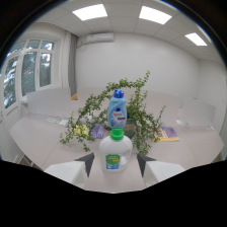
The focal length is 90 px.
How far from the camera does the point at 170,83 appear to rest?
7.090ft

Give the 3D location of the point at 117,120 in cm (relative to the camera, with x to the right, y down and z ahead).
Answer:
(1.0, 1.7, 24.8)

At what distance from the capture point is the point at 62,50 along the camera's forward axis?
1493 millimetres

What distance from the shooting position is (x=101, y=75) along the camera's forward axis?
2317mm

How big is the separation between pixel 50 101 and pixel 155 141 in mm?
1077

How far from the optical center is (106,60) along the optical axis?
210.2cm

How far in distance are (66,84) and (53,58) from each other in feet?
3.03

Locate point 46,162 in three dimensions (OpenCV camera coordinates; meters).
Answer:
(-0.391, 0.282, 0.333)

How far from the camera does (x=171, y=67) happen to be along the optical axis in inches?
75.83

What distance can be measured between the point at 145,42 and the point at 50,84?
2.80 meters

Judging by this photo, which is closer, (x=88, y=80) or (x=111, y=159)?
(x=111, y=159)

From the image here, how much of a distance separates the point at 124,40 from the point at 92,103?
238.7 centimetres

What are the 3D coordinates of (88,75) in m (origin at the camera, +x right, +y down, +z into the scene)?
(-0.724, -1.127, 2.339)

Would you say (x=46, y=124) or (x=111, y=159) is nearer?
(x=111, y=159)

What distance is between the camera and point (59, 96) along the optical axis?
0.76m

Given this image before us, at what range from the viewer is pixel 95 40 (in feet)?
5.90

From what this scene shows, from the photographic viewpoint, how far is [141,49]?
6.057ft

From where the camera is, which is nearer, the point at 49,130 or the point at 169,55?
the point at 49,130

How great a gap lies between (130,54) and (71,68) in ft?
5.45

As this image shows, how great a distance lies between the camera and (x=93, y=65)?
2.19 metres

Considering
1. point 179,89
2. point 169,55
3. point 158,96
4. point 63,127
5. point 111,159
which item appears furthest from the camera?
point 179,89

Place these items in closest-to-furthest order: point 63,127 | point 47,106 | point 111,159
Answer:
point 111,159, point 63,127, point 47,106

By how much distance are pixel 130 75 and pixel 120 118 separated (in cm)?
230.7
